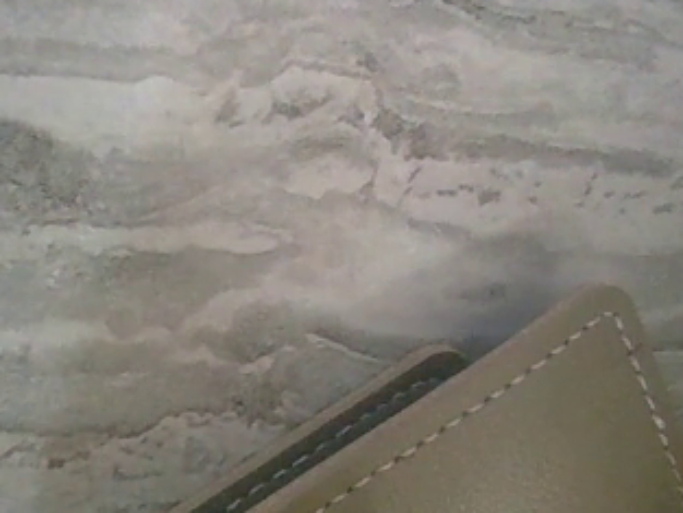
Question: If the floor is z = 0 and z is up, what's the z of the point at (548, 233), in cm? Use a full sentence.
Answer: Measured up from the floor, the point at (548, 233) is at 0.0 centimetres.

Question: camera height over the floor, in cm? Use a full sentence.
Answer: The lens's height over the floor is 9.1 centimetres.

